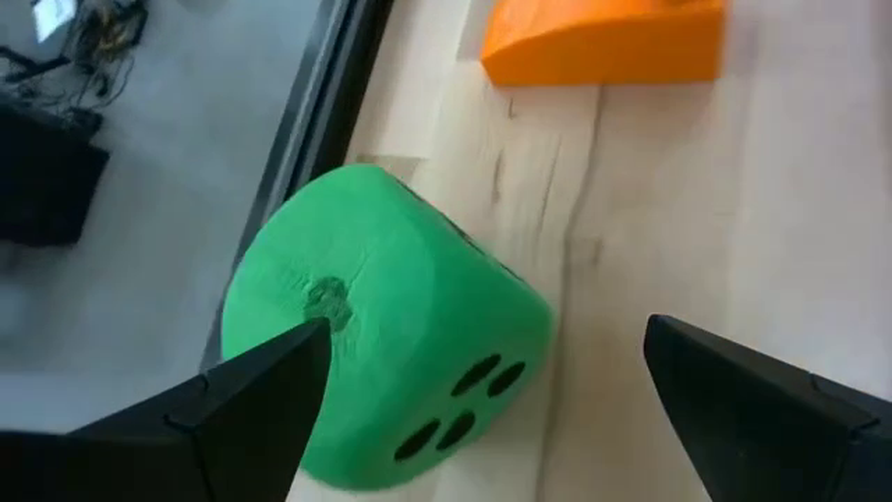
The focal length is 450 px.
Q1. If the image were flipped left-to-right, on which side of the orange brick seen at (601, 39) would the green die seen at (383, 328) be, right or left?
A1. right

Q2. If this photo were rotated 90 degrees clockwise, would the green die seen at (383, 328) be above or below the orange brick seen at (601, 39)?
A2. above

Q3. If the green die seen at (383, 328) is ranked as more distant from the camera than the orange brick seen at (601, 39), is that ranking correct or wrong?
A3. wrong

